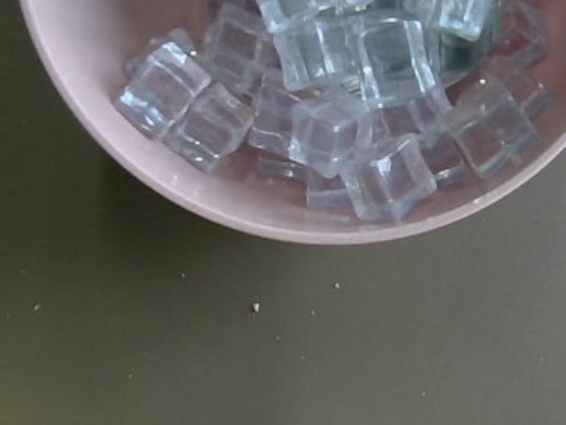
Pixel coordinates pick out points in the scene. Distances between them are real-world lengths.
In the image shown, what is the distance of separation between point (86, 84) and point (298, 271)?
0.405 ft

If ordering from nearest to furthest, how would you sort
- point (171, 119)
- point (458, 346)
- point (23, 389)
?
1. point (171, 119)
2. point (458, 346)
3. point (23, 389)

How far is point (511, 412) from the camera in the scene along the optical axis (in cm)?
29.9

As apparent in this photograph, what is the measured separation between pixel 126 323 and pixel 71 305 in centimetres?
2.6

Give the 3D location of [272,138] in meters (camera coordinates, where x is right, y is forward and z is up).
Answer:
(-0.004, 0.258, 0.027)

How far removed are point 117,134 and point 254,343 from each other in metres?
0.123

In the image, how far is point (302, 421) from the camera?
0.310 metres

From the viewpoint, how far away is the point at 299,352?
1.022ft

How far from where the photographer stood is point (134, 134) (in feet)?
0.805

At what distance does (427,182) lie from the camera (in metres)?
0.237

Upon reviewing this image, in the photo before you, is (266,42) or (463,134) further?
(266,42)

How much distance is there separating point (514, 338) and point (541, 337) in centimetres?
1.2

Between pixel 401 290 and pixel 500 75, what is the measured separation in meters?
0.107

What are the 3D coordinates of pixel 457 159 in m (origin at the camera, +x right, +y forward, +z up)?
(0.060, 0.236, 0.018)

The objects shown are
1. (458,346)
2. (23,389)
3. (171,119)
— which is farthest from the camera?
(23,389)

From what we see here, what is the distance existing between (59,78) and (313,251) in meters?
0.133

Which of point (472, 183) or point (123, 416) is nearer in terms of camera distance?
point (472, 183)

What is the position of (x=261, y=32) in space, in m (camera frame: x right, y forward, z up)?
(-0.007, 0.256, 0.065)

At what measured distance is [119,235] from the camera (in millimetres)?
324

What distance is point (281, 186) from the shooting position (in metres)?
0.277

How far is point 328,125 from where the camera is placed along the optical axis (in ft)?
0.764

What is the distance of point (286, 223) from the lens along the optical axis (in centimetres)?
23.1

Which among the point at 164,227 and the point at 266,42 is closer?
the point at 266,42
